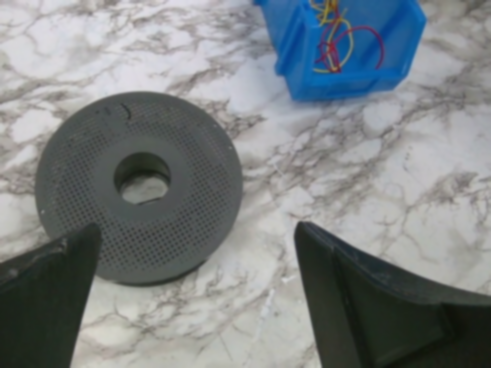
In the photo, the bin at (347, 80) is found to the right of the gripper.
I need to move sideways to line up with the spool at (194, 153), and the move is 0.013 meters left.
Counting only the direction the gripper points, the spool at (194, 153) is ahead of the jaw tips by 0.165 meters.
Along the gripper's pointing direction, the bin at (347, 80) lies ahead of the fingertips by 0.291 meters.
